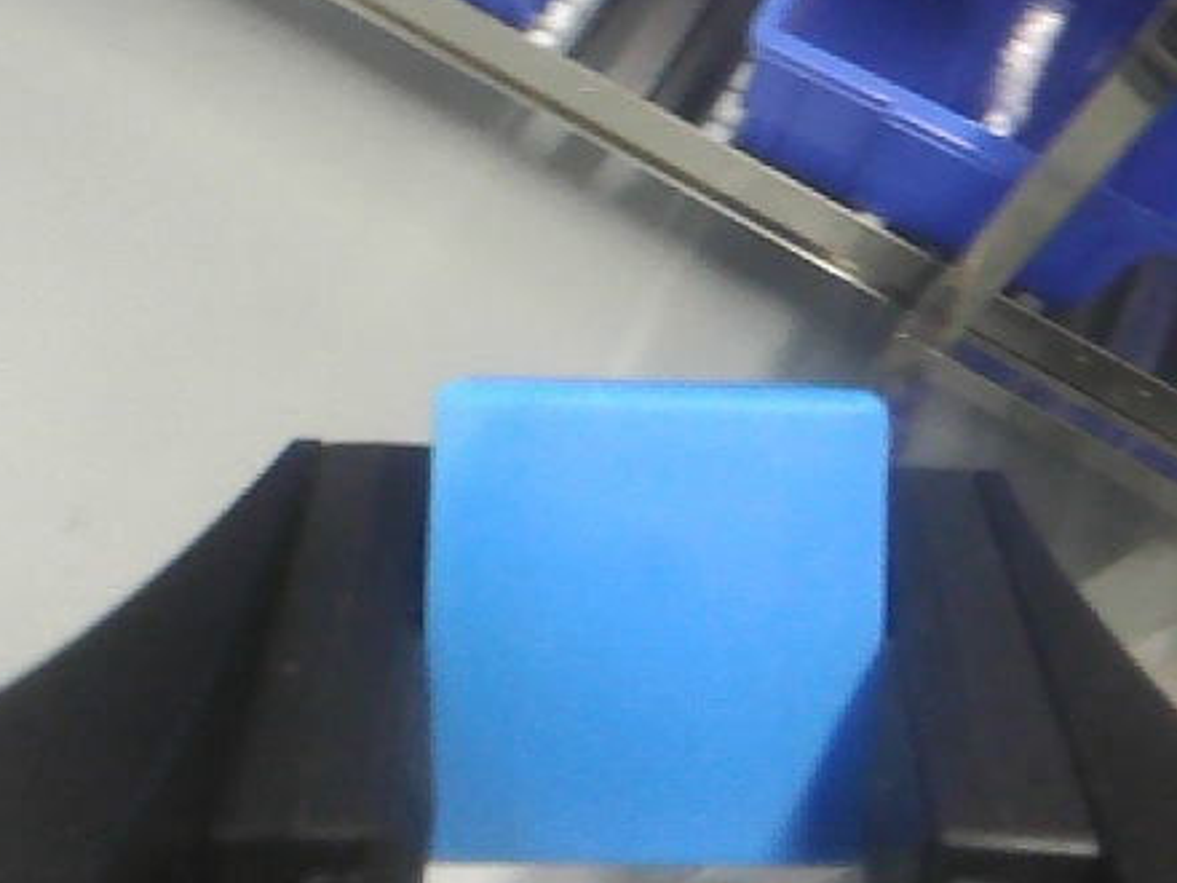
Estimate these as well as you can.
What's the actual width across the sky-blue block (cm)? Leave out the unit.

3.5

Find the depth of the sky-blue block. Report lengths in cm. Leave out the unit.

10.3

